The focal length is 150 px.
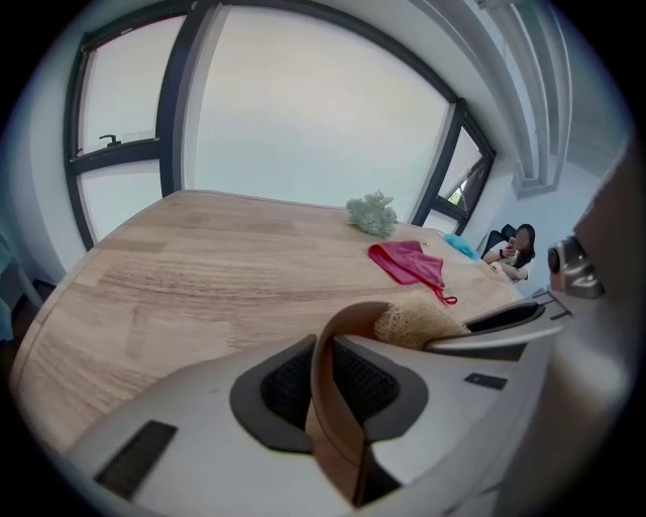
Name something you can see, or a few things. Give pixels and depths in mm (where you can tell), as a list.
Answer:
- loofah (414,323): 111 mm
- brown bowl (333,404)

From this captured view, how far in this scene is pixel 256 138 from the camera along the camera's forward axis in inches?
23.33

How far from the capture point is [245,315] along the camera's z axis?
12.9cm

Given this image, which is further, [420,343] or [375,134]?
[375,134]

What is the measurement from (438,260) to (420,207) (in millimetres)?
973

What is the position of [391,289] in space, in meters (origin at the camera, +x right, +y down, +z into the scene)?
(0.107, 0.054, 0.217)

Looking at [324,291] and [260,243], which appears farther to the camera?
[260,243]

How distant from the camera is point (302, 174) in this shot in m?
0.753

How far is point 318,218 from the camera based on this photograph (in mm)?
401

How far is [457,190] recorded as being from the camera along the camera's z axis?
1275 mm

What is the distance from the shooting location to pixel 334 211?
49.5cm

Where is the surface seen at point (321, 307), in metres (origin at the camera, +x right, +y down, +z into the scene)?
(0.001, 0.058, 0.161)

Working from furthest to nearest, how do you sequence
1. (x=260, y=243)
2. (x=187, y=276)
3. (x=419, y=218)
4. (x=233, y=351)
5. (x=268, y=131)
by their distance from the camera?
(x=419, y=218) → (x=268, y=131) → (x=260, y=243) → (x=187, y=276) → (x=233, y=351)

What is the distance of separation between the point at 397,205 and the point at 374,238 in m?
0.860

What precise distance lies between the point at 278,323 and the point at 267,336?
0.64 inches

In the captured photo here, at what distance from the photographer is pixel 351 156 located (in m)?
0.763

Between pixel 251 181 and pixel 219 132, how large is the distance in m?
0.293

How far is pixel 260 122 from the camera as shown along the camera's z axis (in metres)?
0.554
